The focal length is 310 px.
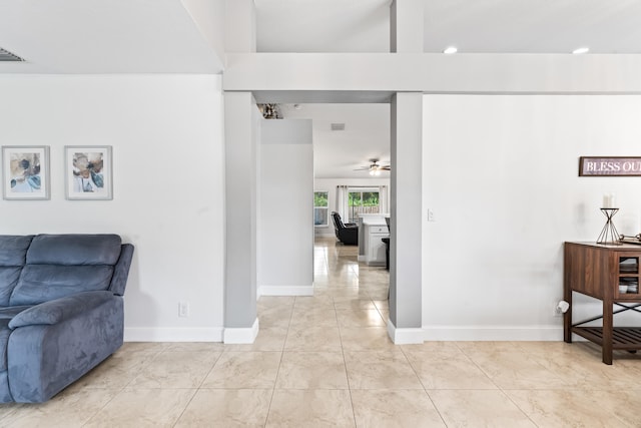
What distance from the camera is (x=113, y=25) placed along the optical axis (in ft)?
6.62

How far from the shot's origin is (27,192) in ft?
9.12

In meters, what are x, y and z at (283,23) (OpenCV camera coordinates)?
(-0.36, -1.89, 3.08)

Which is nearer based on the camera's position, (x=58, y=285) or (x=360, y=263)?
(x=58, y=285)

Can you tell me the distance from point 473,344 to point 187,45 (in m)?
3.41

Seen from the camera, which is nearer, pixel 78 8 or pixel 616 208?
pixel 78 8

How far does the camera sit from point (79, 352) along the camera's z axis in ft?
6.82

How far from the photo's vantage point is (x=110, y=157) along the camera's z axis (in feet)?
9.18

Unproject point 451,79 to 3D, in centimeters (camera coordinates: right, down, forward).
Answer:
(117, -120, 277)

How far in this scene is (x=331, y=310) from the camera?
368cm

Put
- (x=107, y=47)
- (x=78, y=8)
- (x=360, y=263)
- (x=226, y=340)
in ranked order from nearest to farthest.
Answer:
(x=78, y=8), (x=107, y=47), (x=226, y=340), (x=360, y=263)

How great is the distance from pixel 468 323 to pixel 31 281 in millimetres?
3669

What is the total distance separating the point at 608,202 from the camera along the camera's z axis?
262 cm

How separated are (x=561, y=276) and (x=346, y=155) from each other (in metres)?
6.08

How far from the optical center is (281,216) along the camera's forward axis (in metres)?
4.40

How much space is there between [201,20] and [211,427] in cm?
258

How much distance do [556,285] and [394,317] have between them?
60.4 inches

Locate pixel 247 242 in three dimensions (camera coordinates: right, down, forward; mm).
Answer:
(-656, 253, 2797)

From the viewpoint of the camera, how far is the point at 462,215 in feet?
9.45

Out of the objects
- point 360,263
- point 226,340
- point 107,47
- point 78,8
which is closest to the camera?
point 78,8

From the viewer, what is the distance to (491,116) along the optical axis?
2.85 metres

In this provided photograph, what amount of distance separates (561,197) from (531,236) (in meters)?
0.44
